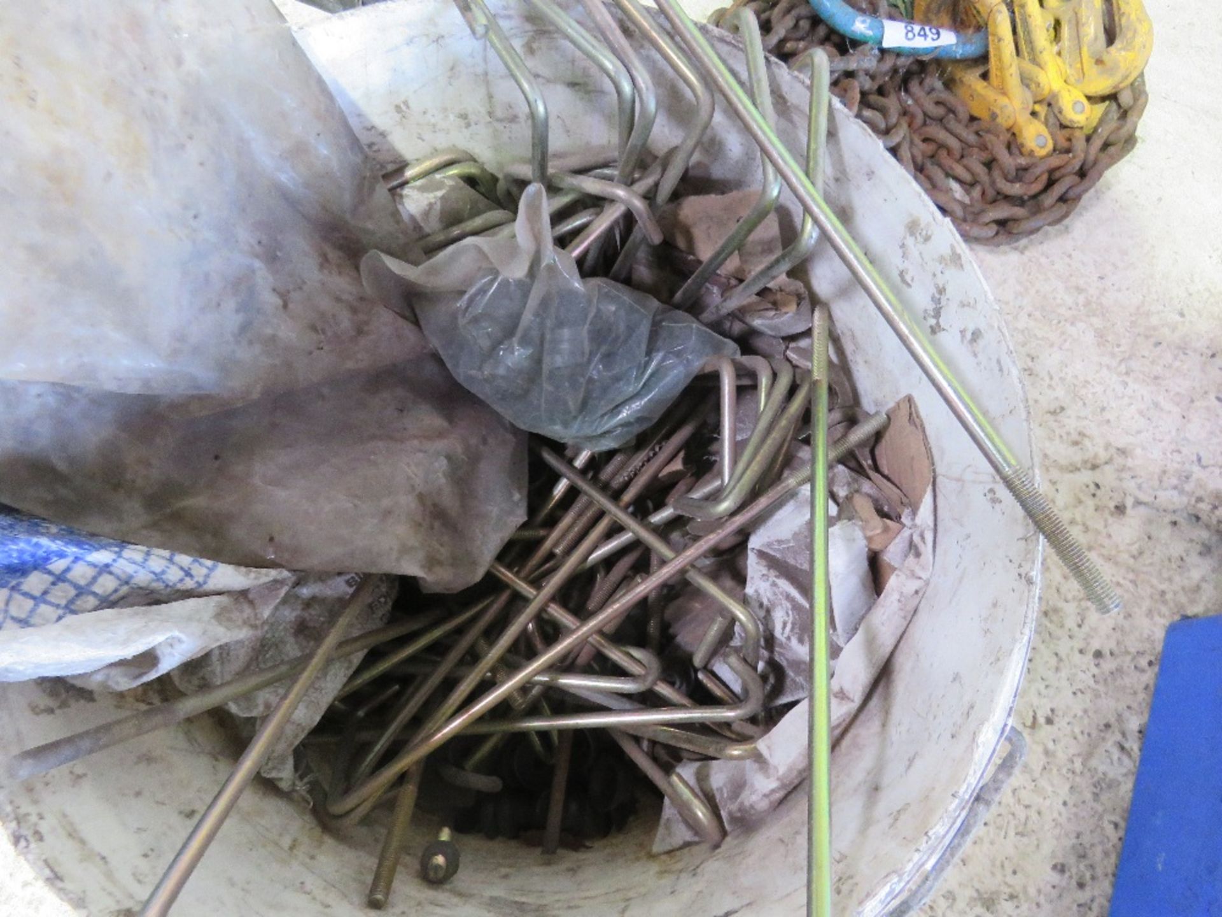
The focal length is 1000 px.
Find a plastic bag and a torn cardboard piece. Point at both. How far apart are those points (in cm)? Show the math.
Plastic bag: pixel (549, 332), depth ≈ 57.7 cm
Torn cardboard piece: pixel (855, 656), depth ≈ 54.2 cm
Gap in the image plane ≈ 24.7 cm
Depth gap = 57.7 - 54.2 = 3.5 cm
Total distance = sqrt(gap in the image plane^2 + depth gap^2) = sqrt(24.7^2 + 3.5^2) = 24.9 cm
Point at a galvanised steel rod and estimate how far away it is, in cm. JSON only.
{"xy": [184, 705], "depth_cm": 50.3}
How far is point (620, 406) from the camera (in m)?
0.614
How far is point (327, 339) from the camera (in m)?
0.571
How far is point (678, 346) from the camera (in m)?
0.611
